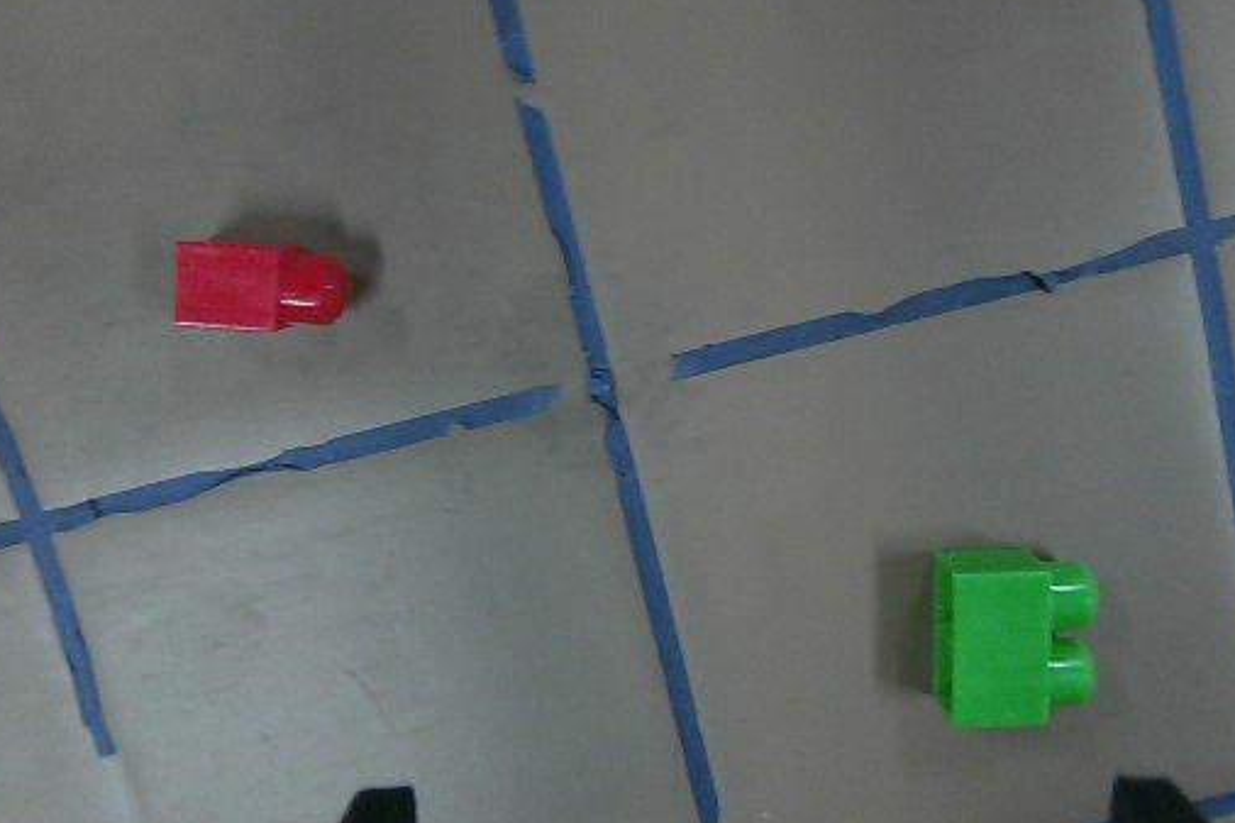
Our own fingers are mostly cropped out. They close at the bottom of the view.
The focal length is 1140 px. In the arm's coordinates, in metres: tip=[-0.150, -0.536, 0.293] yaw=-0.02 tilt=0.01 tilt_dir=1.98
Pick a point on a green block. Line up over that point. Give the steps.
Green block: at (1006, 601)
Going straight down, the gripper lands at: (709, 471)
Error right in the image: about 0.112 m
Error up in the image: about -0.048 m
Image right, in the arm's axes = (cos(yaw), sin(yaw)) = (cos(-0.02), sin(-0.02)) = (1.000, -0.020)
Image up, in the arm's axes = (-sin(yaw), cos(yaw)) = (0.020, 1.000)
Move = error right * image right + error up * image up = 0.112 * (1.000, -0.020) + (-0.048) * (0.020, 1.000) = (0.111, -0.050) m
Target = tip + move = (-0.150, -0.536) + (0.111, -0.050) = (-0.039, -0.586) m
Length of the move = sqrt(0.111^2 + (-0.050)^2) = 0.122 m
Lined up before the move (within 0.02 m)? 0.122 >= 0.02, so no
